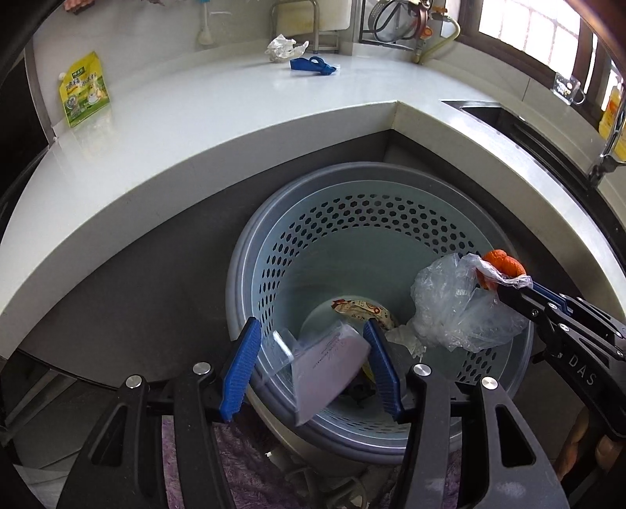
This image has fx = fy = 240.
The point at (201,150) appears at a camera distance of 13 cm.
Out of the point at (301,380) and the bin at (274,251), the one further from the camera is the bin at (274,251).
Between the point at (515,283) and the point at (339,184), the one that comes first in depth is the point at (515,283).
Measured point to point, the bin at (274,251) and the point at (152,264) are 11 cm apart.
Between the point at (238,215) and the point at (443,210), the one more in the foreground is the point at (238,215).
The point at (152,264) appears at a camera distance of 16 cm.
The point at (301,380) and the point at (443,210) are 23 cm apart.
